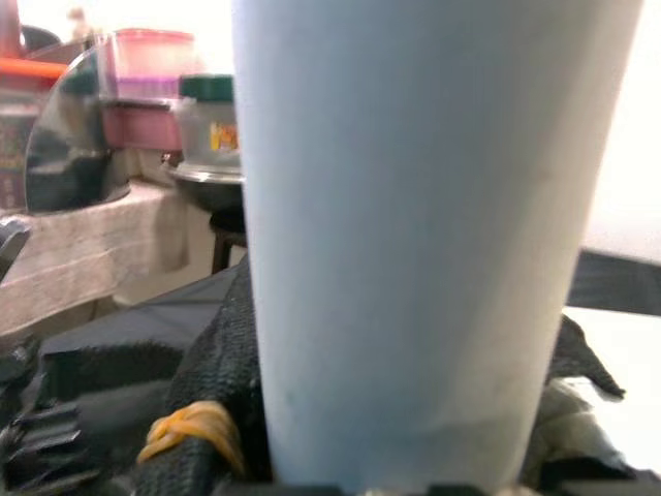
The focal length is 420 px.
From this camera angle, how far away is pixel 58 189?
0.840 m

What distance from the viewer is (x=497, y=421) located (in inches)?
2.48

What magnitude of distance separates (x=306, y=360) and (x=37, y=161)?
962 millimetres

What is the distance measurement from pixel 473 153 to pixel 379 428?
0.136 feet

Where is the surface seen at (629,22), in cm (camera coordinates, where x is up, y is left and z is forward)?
(2.4, -3.2, 4.5)

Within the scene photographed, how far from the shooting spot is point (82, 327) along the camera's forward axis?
0.431 metres

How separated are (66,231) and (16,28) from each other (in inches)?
16.42

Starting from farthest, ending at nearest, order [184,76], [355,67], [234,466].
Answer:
1. [184,76]
2. [234,466]
3. [355,67]

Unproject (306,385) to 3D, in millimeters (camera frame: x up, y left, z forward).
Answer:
(-21, 4, 63)

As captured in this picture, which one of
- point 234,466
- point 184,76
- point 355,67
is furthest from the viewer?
point 184,76

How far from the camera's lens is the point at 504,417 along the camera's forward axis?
0.063 m

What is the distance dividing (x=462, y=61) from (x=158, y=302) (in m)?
0.516

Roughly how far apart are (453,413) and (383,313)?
20 millimetres

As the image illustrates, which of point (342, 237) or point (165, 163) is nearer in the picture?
point (342, 237)

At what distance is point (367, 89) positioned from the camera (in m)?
0.045

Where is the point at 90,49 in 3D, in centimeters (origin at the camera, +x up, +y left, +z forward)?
(41.1, 51.1, 86.7)

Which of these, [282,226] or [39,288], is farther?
[39,288]

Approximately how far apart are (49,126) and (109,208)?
0.195 meters

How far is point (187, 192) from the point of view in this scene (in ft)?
2.886

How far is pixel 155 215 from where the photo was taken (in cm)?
100.8

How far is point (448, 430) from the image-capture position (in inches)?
2.43

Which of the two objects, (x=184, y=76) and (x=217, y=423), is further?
(x=184, y=76)

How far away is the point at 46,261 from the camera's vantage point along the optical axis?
0.833 metres
